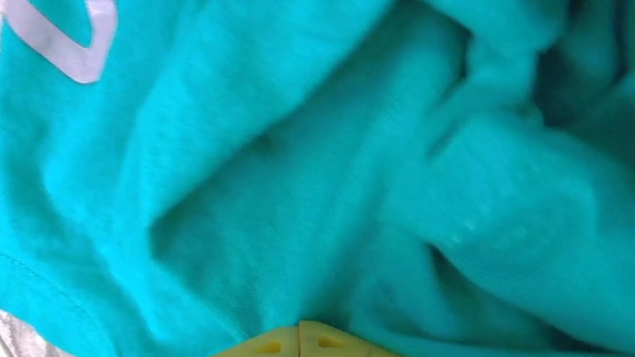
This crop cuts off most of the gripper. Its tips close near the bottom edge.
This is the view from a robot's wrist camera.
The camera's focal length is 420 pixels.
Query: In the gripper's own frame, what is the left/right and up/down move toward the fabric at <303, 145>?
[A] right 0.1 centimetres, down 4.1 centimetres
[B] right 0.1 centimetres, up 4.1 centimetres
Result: [B]
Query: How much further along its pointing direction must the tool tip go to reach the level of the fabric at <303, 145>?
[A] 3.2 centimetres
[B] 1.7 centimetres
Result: [B]
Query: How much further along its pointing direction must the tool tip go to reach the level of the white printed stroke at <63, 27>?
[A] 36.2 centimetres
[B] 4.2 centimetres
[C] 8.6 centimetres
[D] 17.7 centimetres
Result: [C]
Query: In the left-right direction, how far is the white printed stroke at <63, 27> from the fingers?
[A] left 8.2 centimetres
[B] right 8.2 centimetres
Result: [A]
